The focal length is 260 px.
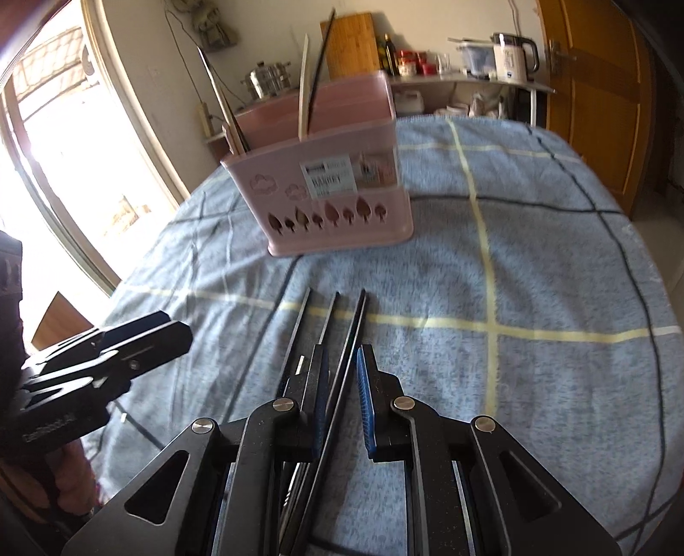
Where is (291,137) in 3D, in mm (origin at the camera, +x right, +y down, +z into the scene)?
(-43, -133, 205)

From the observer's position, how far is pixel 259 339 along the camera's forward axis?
200 millimetres

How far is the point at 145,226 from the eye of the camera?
2.646 metres

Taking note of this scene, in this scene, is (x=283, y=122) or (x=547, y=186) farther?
(x=547, y=186)

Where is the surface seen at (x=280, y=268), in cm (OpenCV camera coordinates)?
(-5.7, -1.8, 24.5)

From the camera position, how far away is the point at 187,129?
3.660ft

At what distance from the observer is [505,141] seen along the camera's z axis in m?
0.317

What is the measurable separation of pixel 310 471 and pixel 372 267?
159 mm

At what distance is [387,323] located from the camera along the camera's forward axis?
179 millimetres

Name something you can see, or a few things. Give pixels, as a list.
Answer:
- bright window [64, 171]
- kettle [513, 58]

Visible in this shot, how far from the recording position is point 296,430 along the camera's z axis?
2.78 inches

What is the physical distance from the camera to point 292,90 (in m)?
1.092

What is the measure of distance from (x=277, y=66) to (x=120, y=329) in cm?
152.2

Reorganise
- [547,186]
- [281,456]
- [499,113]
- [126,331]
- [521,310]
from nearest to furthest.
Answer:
1. [281,456]
2. [126,331]
3. [521,310]
4. [547,186]
5. [499,113]

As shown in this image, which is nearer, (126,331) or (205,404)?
(126,331)

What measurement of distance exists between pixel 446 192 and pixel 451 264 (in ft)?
0.358

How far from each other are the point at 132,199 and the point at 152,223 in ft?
2.913

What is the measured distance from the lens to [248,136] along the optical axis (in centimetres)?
20.8
